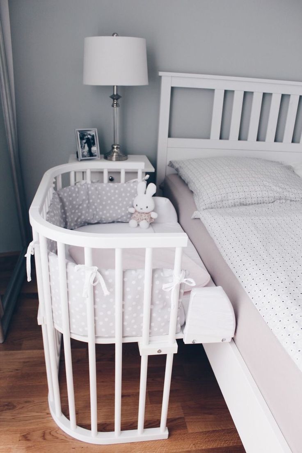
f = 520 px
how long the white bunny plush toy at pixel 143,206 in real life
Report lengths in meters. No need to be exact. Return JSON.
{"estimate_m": 0.2}

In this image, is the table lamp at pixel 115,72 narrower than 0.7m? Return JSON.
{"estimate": true}

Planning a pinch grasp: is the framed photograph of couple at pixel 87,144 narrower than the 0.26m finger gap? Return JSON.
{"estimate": true}

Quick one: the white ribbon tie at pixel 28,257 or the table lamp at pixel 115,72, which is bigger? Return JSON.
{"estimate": "table lamp"}

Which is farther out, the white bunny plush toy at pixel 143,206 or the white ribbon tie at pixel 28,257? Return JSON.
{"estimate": "white bunny plush toy"}

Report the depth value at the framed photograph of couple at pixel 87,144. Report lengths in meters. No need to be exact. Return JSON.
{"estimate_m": 2.9}

